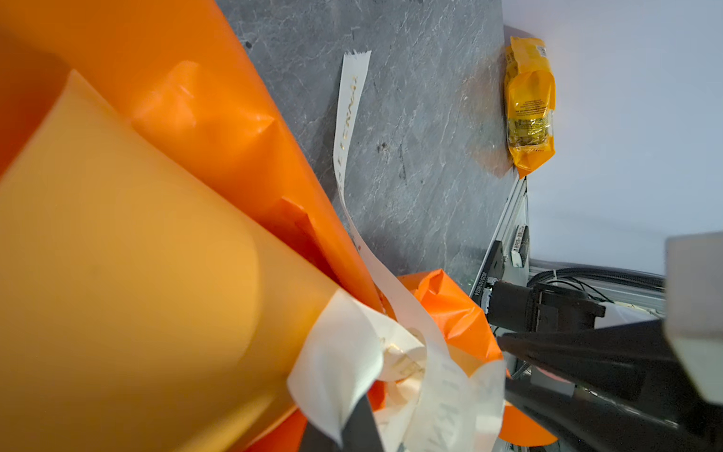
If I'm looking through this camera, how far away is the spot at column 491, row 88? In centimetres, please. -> It's about 46.0 centimetres away.
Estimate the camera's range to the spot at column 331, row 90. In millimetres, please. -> That's 197 millimetres.
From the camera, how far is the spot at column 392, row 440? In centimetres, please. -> Its depth is about 13.1 centimetres.
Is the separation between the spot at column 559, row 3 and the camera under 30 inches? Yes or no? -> Yes.
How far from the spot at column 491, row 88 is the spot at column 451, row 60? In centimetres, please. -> Looks like 14.8 centimetres.
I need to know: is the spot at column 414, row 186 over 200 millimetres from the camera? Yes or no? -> Yes.
